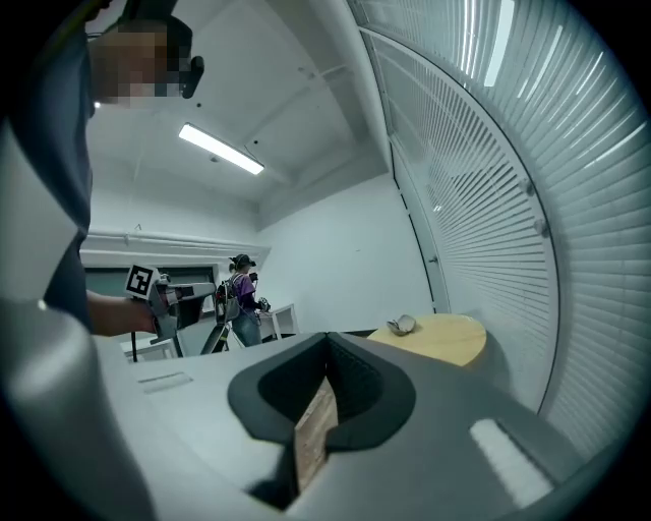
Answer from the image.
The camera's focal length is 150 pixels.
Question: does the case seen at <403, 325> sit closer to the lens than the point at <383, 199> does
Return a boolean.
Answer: True

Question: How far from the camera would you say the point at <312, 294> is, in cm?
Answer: 268.9 centimeters.

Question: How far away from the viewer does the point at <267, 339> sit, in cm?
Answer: 291.4 centimeters.

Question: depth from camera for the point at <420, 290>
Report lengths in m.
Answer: 1.964 meters.

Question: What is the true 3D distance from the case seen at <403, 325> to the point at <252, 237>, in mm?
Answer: 3353 millimeters.

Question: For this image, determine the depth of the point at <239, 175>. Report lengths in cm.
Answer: 245.5 centimeters.

